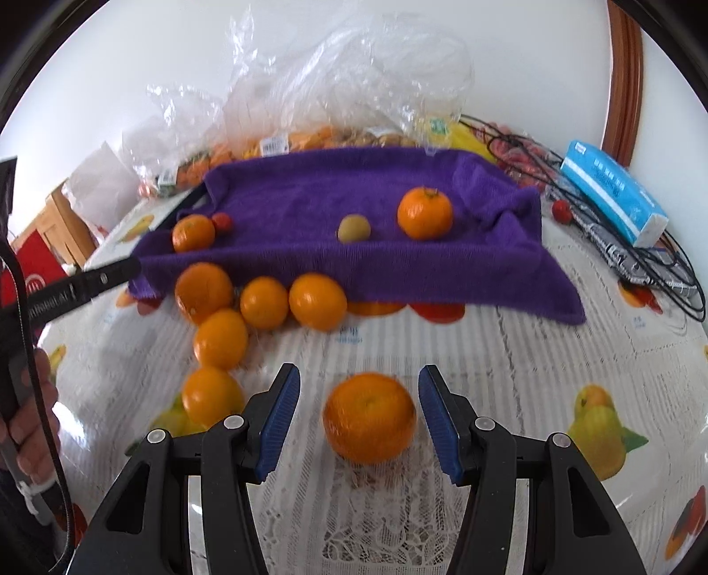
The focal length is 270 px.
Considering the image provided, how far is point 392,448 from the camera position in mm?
92

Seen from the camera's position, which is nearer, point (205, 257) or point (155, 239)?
point (205, 257)

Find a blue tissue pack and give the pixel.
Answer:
[613, 192]

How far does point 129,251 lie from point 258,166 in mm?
211

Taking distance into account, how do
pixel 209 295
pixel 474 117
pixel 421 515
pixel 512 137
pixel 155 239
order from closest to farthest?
pixel 421 515, pixel 209 295, pixel 155 239, pixel 512 137, pixel 474 117

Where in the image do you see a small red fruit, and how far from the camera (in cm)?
(222, 221), 22.7 cm

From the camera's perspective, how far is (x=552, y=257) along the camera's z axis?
0.489ft

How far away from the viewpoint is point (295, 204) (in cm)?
26.9

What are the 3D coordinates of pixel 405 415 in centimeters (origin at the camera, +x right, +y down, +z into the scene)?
(1.7, 4.2, 9.4)

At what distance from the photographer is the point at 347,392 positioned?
0.102m

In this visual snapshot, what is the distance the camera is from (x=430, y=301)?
173 millimetres

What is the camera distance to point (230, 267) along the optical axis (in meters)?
0.170

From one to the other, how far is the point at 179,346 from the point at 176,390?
35mm

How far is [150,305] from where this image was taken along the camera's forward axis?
0.636 feet

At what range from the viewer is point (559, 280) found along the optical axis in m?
0.151

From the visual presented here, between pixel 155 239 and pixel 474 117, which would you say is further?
pixel 474 117

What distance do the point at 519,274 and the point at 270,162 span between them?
0.311 metres

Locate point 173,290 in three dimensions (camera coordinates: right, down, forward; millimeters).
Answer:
(-153, -8, 187)

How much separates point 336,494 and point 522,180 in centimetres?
35.5
